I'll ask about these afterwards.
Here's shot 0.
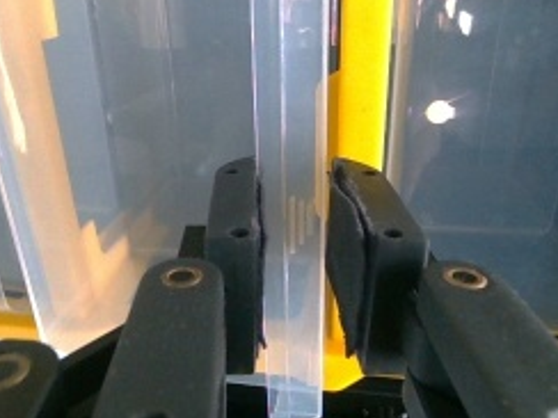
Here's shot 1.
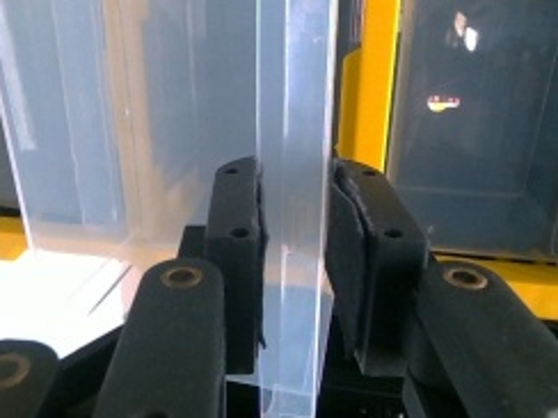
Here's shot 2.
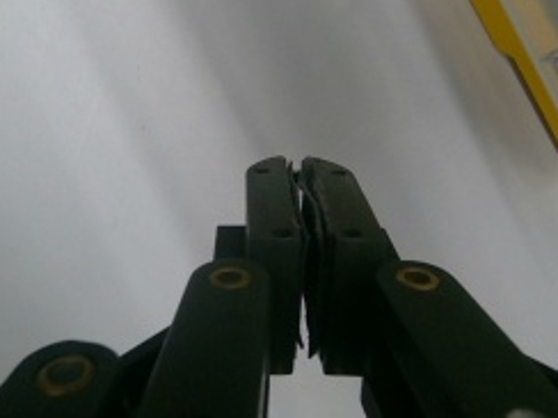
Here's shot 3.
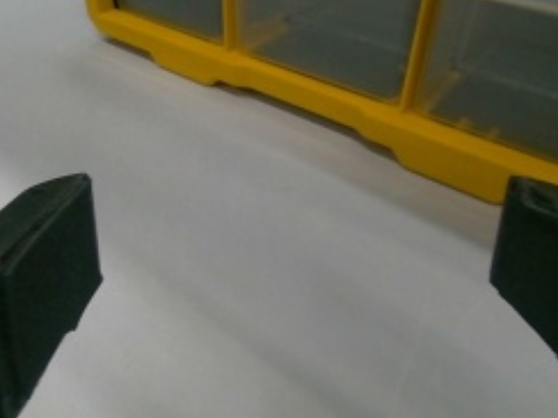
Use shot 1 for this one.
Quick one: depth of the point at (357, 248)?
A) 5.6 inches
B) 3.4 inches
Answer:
B) 3.4 inches
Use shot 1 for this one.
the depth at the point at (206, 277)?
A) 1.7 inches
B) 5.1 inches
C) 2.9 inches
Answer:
C) 2.9 inches
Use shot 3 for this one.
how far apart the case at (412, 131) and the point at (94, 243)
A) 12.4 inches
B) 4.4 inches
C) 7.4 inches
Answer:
C) 7.4 inches
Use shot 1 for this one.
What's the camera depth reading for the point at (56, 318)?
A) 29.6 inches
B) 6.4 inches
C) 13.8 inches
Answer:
C) 13.8 inches
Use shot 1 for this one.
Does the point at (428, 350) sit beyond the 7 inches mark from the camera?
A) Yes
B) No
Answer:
B) No
